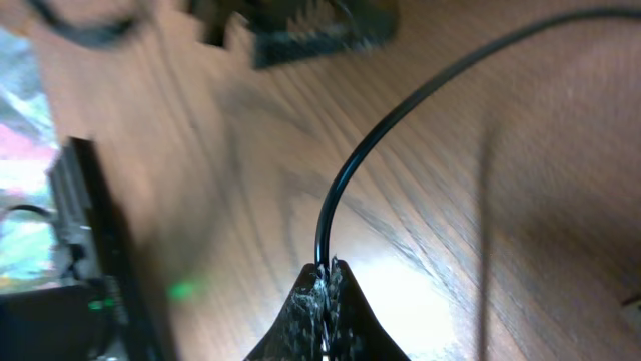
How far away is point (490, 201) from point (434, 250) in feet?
0.113

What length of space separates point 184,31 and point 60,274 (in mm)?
240

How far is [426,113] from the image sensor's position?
16.9 cm

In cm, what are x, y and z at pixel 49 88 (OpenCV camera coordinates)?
(-37.1, -12.5, 44.5)

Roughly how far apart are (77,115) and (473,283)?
0.451m

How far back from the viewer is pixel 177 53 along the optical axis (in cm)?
29.5

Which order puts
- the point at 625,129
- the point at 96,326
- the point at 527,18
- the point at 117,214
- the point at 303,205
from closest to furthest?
1. the point at 625,129
2. the point at 527,18
3. the point at 303,205
4. the point at 96,326
5. the point at 117,214

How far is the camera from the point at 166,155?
0.283 meters

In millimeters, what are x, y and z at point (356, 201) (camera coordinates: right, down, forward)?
(22, 12, 183)

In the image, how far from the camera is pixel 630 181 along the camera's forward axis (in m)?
0.124

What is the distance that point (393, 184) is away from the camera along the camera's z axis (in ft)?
0.569

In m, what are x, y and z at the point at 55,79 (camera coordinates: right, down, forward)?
(-0.358, -0.135, 0.439)

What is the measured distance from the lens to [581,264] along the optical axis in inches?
5.05

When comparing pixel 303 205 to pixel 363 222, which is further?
pixel 303 205

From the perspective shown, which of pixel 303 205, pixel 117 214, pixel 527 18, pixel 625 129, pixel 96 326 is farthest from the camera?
pixel 117 214

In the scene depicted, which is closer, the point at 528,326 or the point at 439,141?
the point at 528,326

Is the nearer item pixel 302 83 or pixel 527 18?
pixel 527 18

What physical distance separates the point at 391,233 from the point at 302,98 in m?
0.103

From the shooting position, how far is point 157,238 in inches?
10.77

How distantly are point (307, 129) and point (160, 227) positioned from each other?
6.27 inches

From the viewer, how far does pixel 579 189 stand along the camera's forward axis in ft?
0.433

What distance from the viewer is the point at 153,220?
0.280m

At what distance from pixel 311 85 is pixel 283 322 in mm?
172
